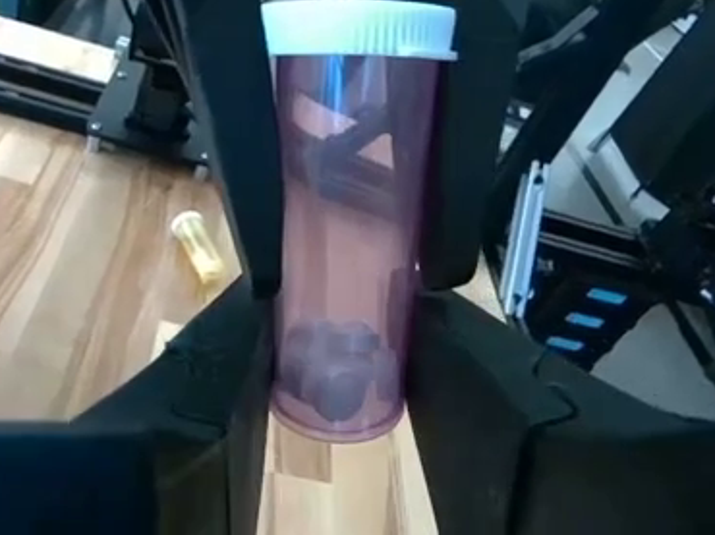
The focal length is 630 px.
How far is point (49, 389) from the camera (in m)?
0.394
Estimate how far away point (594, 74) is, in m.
0.554
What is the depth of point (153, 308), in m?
0.470
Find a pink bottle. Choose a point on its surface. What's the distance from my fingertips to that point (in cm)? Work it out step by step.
Where the fingertips would meet: pixel (346, 301), depth ≈ 11.0 cm
Pink bottle: pixel (358, 49), depth ≈ 8.5 cm
Ahead = object depth - fingertip depth = 8.5 - 11.0 = -2.5 cm
Right of the fingertips ≈ -0.1 cm
Down from the fingertips ≈ -3.8 cm
Straight-line distance = sqrt(ahead^2 + right^2 + down^2) = sqrt((-2.5)^2 + (-0.1)^2 + (-3.8)^2) = 4.5 cm
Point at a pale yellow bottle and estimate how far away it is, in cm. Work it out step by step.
Position in the image: (188, 226)
Edges: (181, 215), (219, 278)
Span in pixels = sqrt((219 - 181)^2 + (278 - 215)^2) = 74 px
Actual span ≈ 6.4 cm
Depth = focal length * actual span / span in pixels = 630 * 6.4 / 74 = 54.5 cm
